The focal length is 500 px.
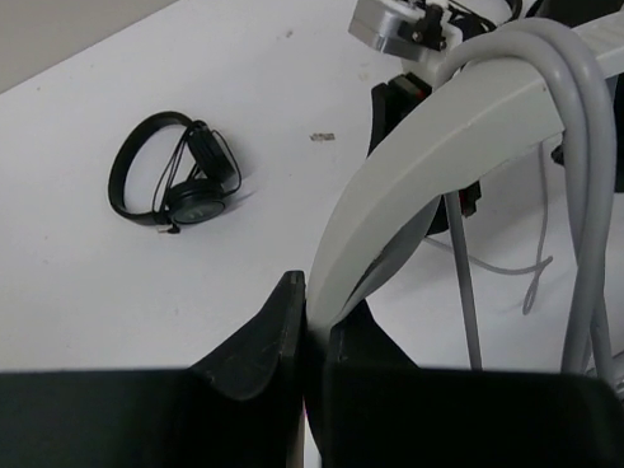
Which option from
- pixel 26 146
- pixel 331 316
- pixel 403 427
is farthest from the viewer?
pixel 26 146

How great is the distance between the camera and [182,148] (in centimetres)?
64.0

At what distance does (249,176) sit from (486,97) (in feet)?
1.884

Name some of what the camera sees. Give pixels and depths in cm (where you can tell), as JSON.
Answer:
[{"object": "headband", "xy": [446, 136], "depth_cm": 8.0}, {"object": "thin grey cable", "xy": [580, 125]}, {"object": "small black headphone", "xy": [176, 169], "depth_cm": 65.2}]

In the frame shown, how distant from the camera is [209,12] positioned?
2.380ft

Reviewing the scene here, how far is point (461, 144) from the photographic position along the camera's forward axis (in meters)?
0.080

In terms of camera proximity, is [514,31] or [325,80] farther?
[325,80]

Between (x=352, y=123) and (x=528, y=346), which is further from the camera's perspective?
(x=352, y=123)

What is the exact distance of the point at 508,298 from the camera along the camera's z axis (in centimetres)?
53.8

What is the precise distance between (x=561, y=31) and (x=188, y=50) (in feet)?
2.327

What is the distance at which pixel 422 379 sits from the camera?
0.111 ft

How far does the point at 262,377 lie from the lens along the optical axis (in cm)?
7.4

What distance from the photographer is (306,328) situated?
105 mm

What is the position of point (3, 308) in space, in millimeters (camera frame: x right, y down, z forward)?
(-390, 94, 653)

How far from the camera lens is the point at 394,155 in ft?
0.294

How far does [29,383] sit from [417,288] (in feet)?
1.790

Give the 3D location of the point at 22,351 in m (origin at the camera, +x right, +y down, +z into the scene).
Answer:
(-0.355, 0.144, 0.632)

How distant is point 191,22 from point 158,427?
2.549 feet
